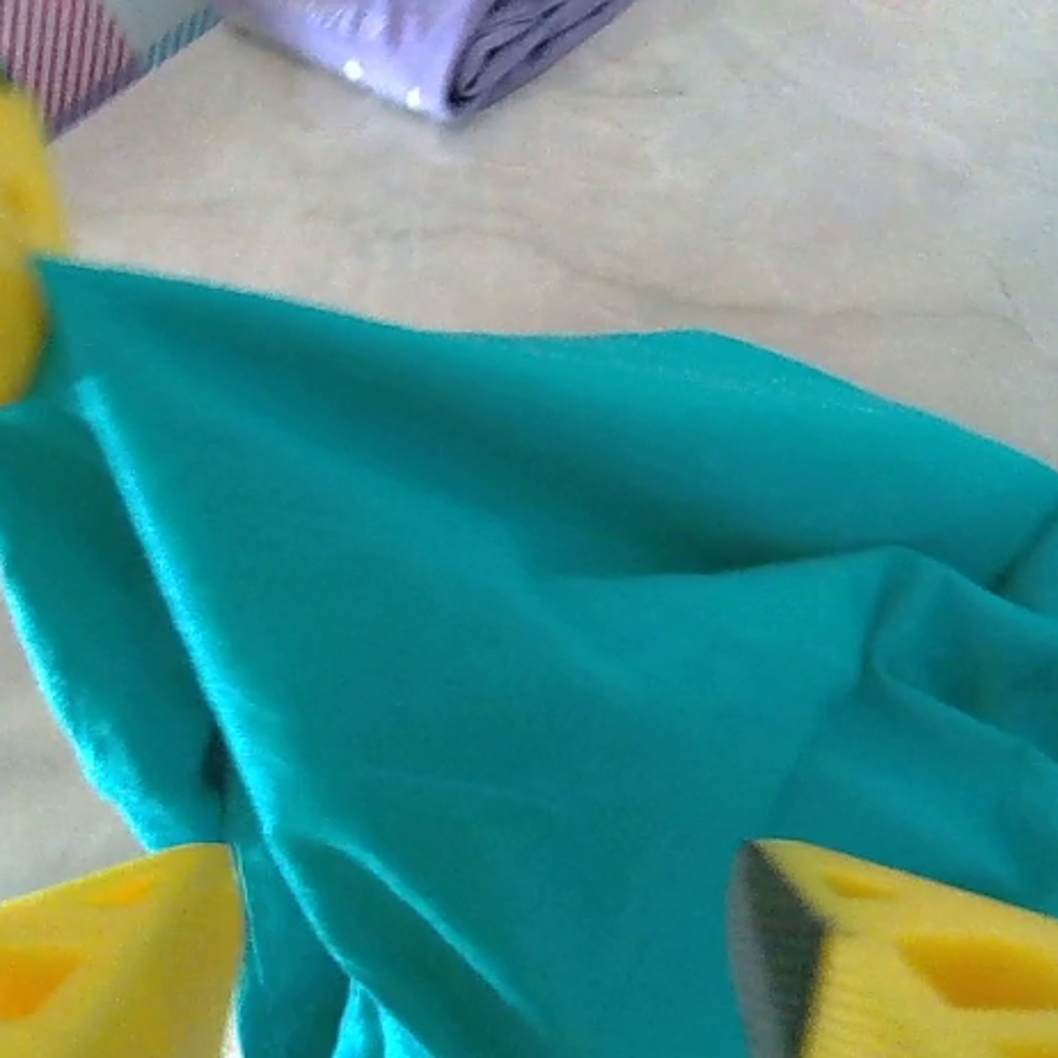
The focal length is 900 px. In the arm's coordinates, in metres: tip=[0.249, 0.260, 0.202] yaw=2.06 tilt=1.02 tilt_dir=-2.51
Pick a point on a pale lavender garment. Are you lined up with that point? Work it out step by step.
Pale lavender garment: at (445, 58)
Going straight down, the gripper lands at: (638, 1022)
Offset right in the image ≈ -0.050 m
Offset up in the image ≈ 0.422 m
Image right, in the arm's axes = (cos(yaw), sin(yaw)) = (cos(2.06), sin(2.06)) = (-0.470, 0.883)
Image up, in the arm's axes = (-sin(yaw), cos(yaw)) = (-0.883, -0.470)
Move = offset right × image right + offset up × image up = -0.050 × (-0.470, 0.883) + 0.422 × (-0.883, -0.470) = (-0.349, -0.242) m
Goal = tip + move = (0.249, 0.260) + (-0.349, -0.242) = (-0.100, 0.018) m
Distance to move = √((-0.349)² + (-0.242)²) = 0.425 m
Lined up (within 0.02 m)? 0.425 ≥ 0.02, so no
